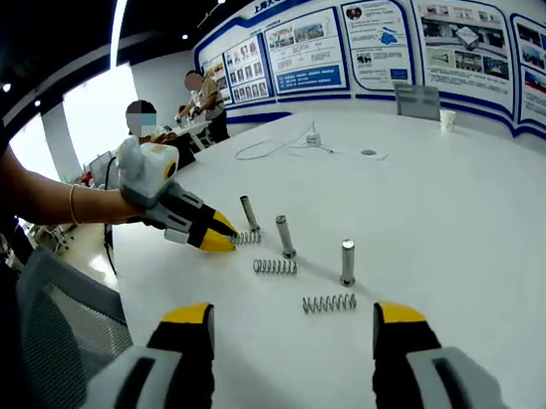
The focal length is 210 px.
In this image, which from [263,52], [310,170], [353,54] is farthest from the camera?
[263,52]

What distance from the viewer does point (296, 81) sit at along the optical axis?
2.447 metres

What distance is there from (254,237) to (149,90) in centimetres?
488.1

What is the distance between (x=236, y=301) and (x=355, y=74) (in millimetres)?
2405

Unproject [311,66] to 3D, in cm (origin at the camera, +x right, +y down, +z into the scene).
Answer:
(42.9, -171.9, 215.4)

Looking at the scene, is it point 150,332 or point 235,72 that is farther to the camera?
point 235,72

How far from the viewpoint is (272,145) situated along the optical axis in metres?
0.688

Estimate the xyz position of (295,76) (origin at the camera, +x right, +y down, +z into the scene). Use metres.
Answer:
(0.258, -1.717, 2.411)

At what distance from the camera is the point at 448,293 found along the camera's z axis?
0.474ft

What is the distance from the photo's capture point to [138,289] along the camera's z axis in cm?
25.2

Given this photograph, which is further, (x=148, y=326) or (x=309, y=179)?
(x=309, y=179)

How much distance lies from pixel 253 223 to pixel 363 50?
2.275 m

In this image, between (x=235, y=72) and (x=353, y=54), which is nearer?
(x=353, y=54)

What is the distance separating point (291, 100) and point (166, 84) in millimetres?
3079

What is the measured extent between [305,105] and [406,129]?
224.2 centimetres

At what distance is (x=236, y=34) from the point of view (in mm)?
2616

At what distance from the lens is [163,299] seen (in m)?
0.231

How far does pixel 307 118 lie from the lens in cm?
99.9

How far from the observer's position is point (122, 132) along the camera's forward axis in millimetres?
3254

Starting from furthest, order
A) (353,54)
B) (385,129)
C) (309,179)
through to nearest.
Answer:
(353,54), (385,129), (309,179)

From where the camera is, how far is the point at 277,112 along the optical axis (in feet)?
9.973

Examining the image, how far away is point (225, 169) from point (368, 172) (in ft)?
1.264

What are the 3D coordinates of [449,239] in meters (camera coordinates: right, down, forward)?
(0.229, 0.046, 0.199)
